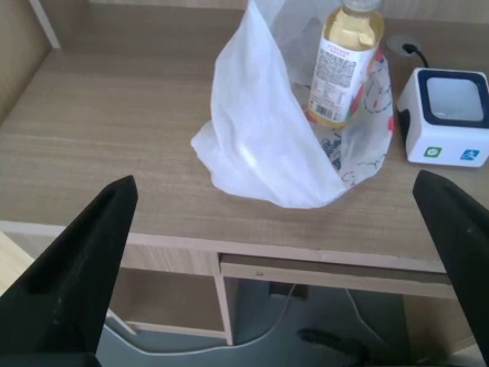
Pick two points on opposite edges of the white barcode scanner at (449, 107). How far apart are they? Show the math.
Actual size: about 12.2 cm
Edge pixels: (445, 164), (452, 71)
Size in the image = sqrt((452 - 445)^2 + (164 - 71)^2) = 93 px
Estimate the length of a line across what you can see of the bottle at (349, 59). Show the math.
Actual size: about 6.0 cm
Edge pixels: (319, 49), (368, 66)
Size in the image = sqrt((368 - 319)^2 + (66 - 49)^2) = 52 px
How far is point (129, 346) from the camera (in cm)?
101.6
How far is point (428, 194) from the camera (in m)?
0.124
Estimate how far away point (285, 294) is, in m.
1.102
